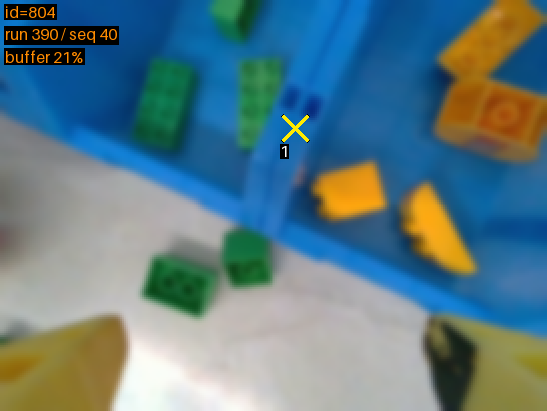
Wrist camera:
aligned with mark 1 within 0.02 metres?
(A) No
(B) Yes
A
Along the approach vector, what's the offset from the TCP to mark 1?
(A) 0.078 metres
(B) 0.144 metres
A
